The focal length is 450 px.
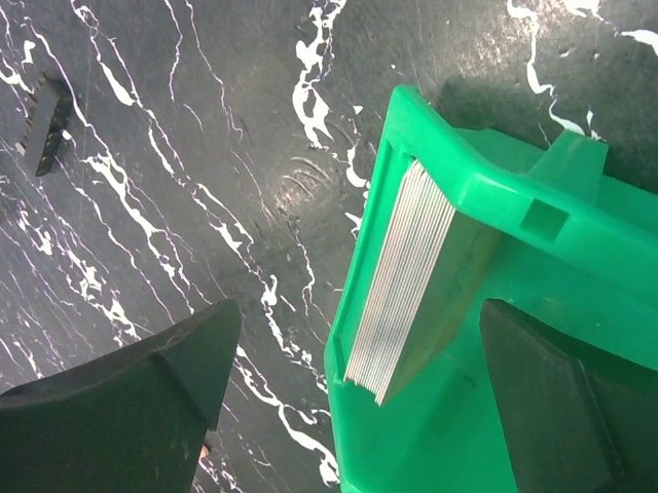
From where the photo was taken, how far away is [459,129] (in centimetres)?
15.4

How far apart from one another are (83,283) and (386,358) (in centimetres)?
29.7

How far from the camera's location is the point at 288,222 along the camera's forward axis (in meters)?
0.22

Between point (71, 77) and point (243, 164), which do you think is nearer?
point (243, 164)

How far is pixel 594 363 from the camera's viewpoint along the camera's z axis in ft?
0.27

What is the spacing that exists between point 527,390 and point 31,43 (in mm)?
322

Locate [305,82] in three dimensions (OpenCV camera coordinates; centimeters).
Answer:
(-0.9, -6.8, 18.6)

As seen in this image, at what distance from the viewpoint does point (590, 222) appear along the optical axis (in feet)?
0.26

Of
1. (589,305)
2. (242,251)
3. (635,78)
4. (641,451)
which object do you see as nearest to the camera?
(641,451)

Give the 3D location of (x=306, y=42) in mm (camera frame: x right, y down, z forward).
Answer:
(-9, -81, 179)

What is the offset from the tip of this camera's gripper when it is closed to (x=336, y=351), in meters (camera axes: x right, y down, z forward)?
(-0.007, 0.021, 0.028)

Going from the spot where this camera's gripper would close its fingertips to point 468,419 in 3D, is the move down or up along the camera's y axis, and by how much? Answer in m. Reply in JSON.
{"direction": "down", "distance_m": 0.048}

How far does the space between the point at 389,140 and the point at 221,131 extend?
0.12m

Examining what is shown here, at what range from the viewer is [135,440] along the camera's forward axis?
8.4cm

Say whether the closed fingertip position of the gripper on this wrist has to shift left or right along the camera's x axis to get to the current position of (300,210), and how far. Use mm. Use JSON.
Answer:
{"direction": "left", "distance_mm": 23}

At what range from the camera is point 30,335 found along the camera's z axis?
46.4 cm

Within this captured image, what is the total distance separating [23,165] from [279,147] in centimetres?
23.8

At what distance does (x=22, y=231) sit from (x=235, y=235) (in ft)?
0.80

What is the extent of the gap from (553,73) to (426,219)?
0.220ft

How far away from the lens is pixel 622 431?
64 millimetres

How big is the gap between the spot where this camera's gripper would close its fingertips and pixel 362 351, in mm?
16

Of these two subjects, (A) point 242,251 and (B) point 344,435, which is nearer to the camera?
(B) point 344,435

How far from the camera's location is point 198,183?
0.803ft

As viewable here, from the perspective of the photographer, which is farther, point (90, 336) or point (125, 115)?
point (90, 336)

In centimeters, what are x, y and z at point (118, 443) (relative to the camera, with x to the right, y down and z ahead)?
(-3.6, 3.4, 7.9)

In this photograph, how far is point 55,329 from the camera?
0.42m

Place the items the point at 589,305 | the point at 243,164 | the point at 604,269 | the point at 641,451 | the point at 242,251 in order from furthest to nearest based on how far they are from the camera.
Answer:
1. the point at 242,251
2. the point at 243,164
3. the point at 589,305
4. the point at 604,269
5. the point at 641,451
